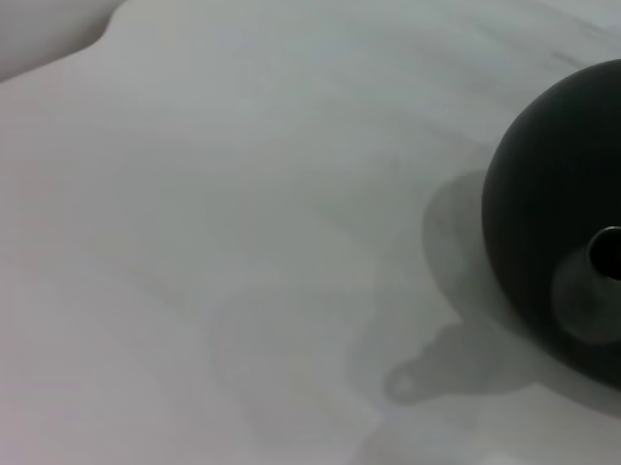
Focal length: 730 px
Where along the depth axis is point (281, 322), counting from the camera?
Answer: Roughly 0.257 m.
Tell me the distance from the camera to point (537, 218).
Answer: Roughly 0.216 m.
Where in the image can you see the table?
Answer: (168, 246)
